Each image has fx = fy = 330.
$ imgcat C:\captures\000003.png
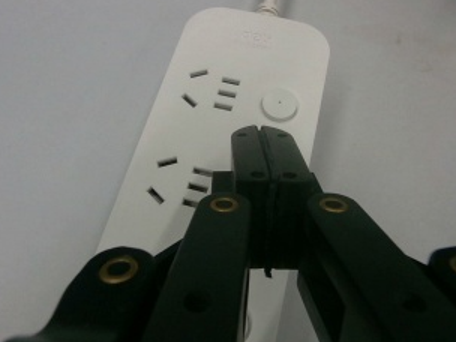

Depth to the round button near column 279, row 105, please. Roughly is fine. ~0.13 meters.
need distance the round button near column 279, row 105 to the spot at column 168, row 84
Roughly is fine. ~0.05 meters.
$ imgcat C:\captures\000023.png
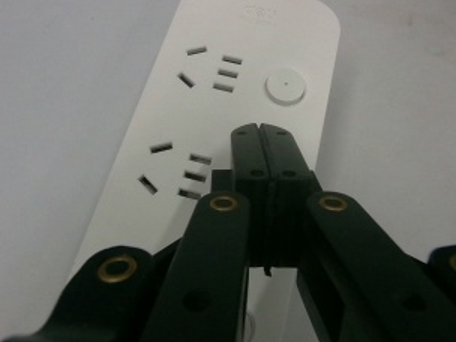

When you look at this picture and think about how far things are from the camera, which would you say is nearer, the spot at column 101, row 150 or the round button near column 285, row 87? The round button near column 285, row 87.
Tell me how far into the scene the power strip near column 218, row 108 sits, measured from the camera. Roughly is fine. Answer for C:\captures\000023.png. ~0.12 meters.
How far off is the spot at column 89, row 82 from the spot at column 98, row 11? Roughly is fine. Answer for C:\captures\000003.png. ~0.05 meters.
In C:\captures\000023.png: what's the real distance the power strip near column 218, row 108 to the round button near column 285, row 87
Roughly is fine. ~0.03 meters.
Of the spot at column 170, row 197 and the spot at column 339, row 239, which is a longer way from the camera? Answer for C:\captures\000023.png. The spot at column 170, row 197.
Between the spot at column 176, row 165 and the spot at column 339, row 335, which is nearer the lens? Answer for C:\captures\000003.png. The spot at column 339, row 335.
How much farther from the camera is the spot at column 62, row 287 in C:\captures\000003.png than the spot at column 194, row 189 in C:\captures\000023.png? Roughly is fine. 0.03 meters.
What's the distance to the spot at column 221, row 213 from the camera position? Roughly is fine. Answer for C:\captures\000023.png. ~0.07 meters.
